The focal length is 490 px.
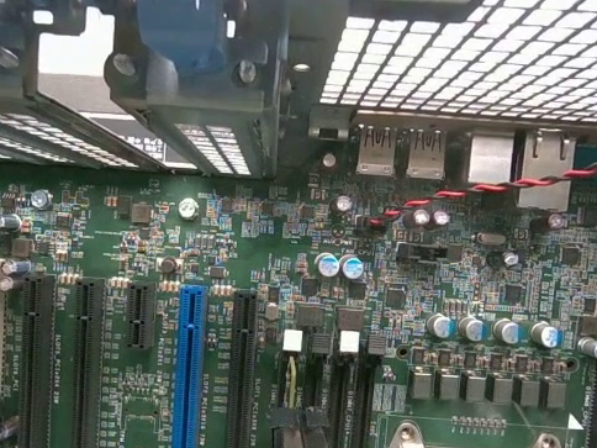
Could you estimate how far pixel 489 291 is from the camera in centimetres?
19.4

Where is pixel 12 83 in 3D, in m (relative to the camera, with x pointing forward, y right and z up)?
(0.081, -0.049, 0.024)

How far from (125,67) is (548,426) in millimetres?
202

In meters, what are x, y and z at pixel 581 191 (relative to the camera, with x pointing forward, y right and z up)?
(0.196, 0.110, 0.012)

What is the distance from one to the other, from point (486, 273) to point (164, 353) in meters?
0.131

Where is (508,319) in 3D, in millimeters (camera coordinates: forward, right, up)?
(193, 82, -37)

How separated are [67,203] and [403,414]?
6.21 inches

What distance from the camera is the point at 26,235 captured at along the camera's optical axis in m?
0.186

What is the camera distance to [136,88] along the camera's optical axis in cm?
8.1

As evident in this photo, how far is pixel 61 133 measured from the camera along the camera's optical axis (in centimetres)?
11.6

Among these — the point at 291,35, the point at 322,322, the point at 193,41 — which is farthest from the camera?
the point at 322,322

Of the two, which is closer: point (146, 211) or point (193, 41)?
point (193, 41)

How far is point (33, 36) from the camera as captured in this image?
8.1cm

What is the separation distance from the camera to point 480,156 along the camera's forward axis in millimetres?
166

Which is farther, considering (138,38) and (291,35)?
(291,35)

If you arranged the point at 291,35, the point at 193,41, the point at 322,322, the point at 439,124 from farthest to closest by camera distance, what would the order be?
1. the point at 322,322
2. the point at 439,124
3. the point at 291,35
4. the point at 193,41

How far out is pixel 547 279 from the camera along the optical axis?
0.639ft

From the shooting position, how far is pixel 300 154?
18.7cm

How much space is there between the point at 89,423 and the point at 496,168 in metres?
0.177

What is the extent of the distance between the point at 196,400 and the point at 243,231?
0.069m

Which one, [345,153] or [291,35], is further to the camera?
[345,153]

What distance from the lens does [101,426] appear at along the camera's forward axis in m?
0.186

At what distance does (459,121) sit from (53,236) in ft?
0.509
